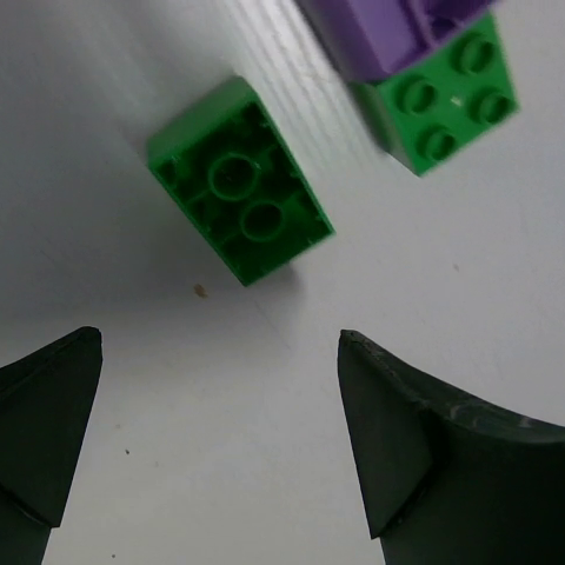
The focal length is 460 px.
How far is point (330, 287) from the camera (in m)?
0.177
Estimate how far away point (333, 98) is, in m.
0.134
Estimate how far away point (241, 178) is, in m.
0.124
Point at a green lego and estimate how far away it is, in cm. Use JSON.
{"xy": [223, 159], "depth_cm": 11.6}
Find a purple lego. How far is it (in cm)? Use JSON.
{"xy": [374, 38], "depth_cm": 10.7}
